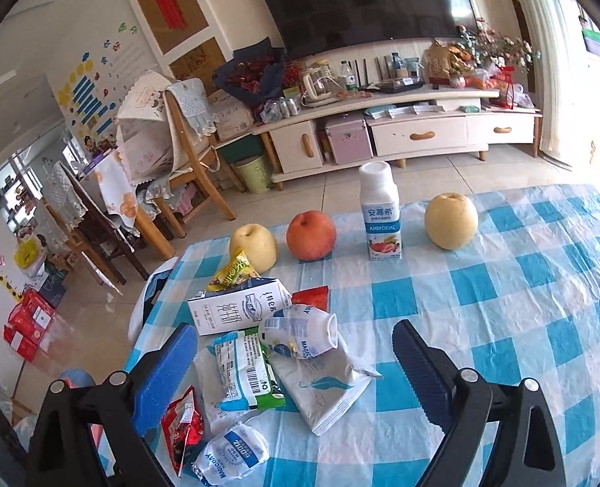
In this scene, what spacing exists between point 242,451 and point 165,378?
19.9 cm

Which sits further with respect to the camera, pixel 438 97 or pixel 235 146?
pixel 235 146

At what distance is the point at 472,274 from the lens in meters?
0.275

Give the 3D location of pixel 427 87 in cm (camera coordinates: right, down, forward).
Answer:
(71.1, -88.0, 107.7)

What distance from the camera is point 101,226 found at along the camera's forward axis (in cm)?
112.2

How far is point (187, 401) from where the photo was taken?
9.93 inches

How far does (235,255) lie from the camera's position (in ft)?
1.203

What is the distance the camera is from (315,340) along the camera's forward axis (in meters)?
0.242

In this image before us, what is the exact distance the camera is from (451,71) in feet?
3.213

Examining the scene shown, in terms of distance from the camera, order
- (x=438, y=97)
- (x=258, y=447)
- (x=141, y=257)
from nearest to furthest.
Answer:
(x=258, y=447), (x=438, y=97), (x=141, y=257)

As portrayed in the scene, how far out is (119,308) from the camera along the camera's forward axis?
1.319 m

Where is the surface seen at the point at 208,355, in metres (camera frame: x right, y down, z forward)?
(-0.121, 0.147, 0.293)

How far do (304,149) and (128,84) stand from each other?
162.0cm

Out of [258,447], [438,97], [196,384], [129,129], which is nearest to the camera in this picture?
[258,447]

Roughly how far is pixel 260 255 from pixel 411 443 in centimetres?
32.4

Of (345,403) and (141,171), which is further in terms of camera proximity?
(141,171)

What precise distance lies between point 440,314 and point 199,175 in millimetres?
1383

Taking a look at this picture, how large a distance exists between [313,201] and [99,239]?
1.360 metres

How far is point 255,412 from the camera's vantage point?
0.226 m

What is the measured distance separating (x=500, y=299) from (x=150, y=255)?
76.98 inches

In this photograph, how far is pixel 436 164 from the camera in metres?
1.303

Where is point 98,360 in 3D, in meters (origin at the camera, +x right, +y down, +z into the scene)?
(-1.219, 0.690, 1.026)

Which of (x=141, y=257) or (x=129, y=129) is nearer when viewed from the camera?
(x=129, y=129)
